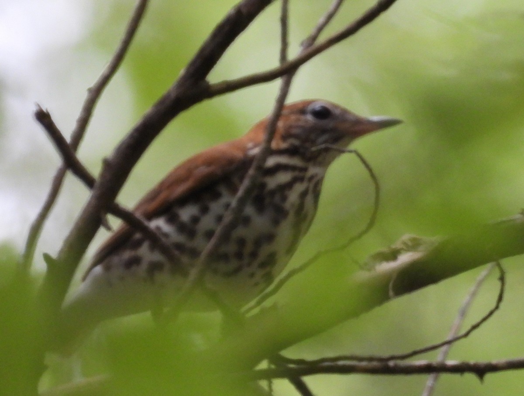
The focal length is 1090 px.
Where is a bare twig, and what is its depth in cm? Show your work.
Location: (235, 204)
Endpoints: (172, 319), (291, 78)
Size in the image = √((291 − 172)² + (319 − 78)²) = 269 px
Actual size ≈ 10.6 cm
Depth = focal length × actual size / size in the image = 1090 × 10.6 / 269 = 43.0 cm
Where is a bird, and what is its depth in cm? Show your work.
Location: (205, 209)
Endpoints: (66, 332), (391, 117)
Size in the image = √((391 − 66)² + (332 − 117)²) = 390 px
Actual size ≈ 19.8 cm
Depth = focal length × actual size / size in the image = 1090 × 19.8 / 390 = 55.3 cm
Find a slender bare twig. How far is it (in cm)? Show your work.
Location: (415, 351)
Endpoints: (288, 363), (502, 301)
Size in the image = √((502 − 288)² + (363 − 301)²) = 223 px
Actual size ≈ 8.8 cm
Depth = focal length × actual size / size in the image = 1090 × 8.8 / 223 = 43.0 cm
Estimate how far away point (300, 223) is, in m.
0.55
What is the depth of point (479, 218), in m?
0.32
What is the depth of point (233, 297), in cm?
55.7
